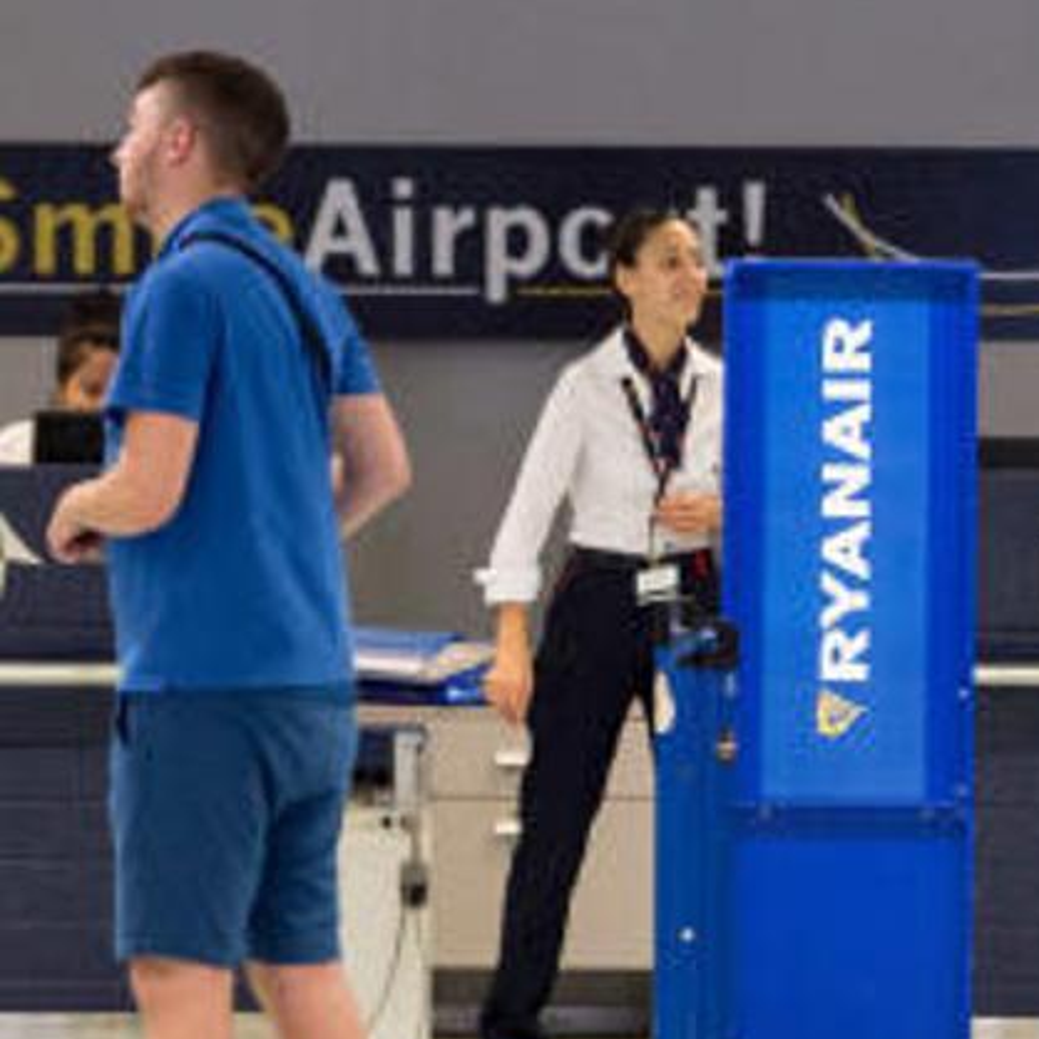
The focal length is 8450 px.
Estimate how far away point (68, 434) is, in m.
15.000
